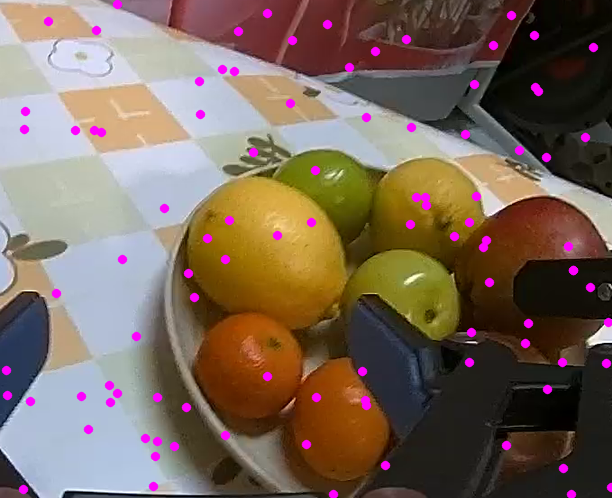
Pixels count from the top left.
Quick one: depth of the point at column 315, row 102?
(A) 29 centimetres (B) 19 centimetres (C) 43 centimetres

C

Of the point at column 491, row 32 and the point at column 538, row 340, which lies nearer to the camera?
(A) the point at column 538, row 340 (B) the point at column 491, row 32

A

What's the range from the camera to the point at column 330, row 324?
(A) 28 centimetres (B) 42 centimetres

A

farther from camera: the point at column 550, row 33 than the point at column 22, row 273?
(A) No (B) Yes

B

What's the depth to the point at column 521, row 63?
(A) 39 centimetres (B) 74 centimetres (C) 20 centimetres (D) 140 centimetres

D

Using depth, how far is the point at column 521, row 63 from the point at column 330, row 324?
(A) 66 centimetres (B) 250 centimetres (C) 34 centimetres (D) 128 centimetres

D

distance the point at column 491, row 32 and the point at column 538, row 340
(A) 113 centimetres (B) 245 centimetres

A

